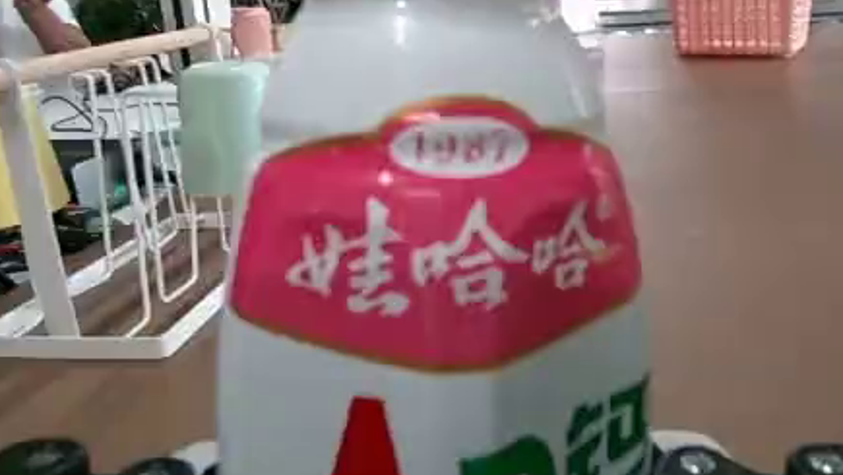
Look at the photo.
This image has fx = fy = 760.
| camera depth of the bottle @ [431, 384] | 8 cm. |
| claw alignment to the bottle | 0 cm left and 3 cm up. |
